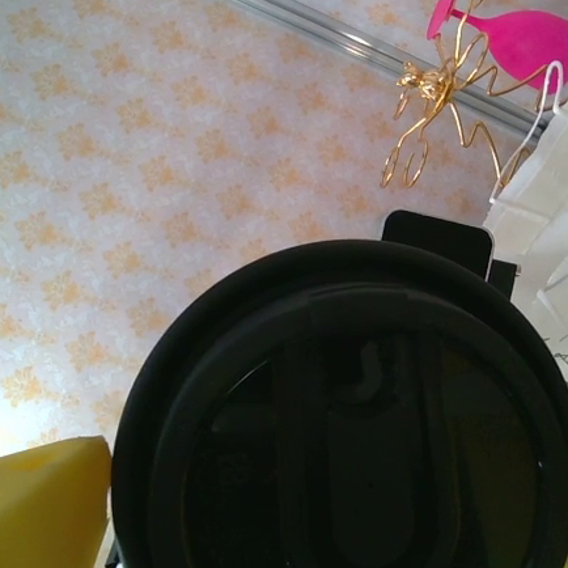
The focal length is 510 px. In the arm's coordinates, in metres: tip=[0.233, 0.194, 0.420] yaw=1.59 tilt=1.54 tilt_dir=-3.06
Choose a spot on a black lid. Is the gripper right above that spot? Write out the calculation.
Black lid: pixel (343, 429)
Going straight down, the gripper lands at: (348, 461)
Error right in the picture ≈ 0.010 m
Error up in the picture ≈ -0.002 m
Picture right, in the arm's axes = (cos(yaw), sin(yaw)) = (cos(1.59), sin(1.59)) = (-0.019, 1.000)
Picture up, in the arm's axes = (-sin(yaw), cos(yaw)) = (-1.000, -0.019)
Move = error right × picture right + error up × picture up = 0.010 × (-0.019, 1.000) + (-0.002) × (-1.000, -0.019) = (0.002, 0.010) m
Goal = tip + move = (0.233, 0.194) + (0.002, 0.010) = (0.235, 0.204) m
Distance to move = √(0.002² + 0.010²) = 0.010 m
Lined up (within 0.02 m)? 0.010 < 0.02, so yes
